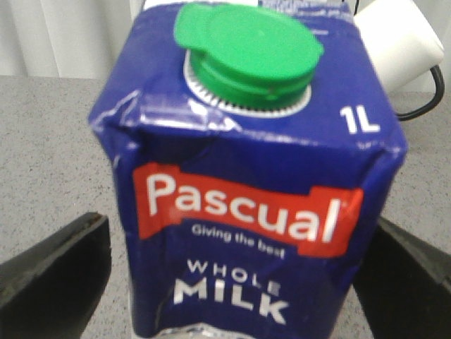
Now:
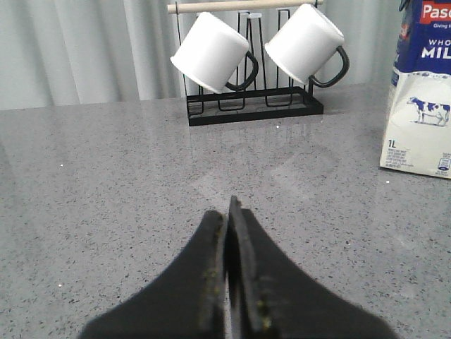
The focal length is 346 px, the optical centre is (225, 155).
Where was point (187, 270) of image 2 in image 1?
on the gripper
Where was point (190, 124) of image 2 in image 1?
hidden
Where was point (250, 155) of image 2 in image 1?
hidden
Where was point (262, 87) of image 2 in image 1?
hidden
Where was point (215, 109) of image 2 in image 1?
hidden
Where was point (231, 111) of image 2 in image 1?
hidden
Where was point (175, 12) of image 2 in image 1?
out of view
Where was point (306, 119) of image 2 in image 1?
hidden
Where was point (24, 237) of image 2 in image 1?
out of view
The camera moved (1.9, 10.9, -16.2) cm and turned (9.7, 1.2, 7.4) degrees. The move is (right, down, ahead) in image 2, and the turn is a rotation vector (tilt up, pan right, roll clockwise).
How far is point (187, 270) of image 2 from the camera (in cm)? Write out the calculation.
In image 1: it moves with the camera, so can't triangulate
Depth by eye: about 7.5 cm
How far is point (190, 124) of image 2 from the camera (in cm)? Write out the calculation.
In image 1: hidden, so can't triangulate
Depth by eye: about 57.0 cm
